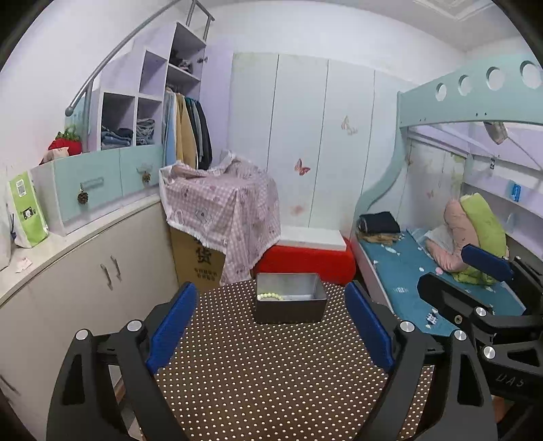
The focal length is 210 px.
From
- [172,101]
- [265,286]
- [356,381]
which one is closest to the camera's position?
[356,381]

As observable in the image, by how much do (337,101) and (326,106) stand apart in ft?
0.323

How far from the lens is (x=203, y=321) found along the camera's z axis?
396mm

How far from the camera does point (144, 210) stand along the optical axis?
899mm

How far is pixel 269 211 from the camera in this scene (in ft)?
4.797

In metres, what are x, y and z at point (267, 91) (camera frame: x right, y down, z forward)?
(-0.039, -1.076, 1.420)

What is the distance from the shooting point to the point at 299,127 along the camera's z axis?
1.509 meters

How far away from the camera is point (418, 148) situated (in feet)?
4.584

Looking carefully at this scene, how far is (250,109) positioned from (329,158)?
0.745 metres

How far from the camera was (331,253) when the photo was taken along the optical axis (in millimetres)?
1479

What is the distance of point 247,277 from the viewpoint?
1086 mm

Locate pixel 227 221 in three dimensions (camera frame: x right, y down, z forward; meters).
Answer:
(-0.215, -0.026, 0.999)

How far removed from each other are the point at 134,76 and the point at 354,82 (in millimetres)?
1557

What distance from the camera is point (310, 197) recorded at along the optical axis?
1.710 m

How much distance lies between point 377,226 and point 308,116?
3.291 feet

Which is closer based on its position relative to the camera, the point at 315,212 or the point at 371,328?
the point at 371,328

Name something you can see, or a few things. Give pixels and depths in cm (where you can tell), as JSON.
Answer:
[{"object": "dotted brown table", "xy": [272, 366], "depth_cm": 30.9}, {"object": "dark open box", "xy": [290, 307], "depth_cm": 39.2}, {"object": "pale bead bracelet", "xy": [270, 296]}]

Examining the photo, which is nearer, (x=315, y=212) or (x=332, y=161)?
(x=332, y=161)
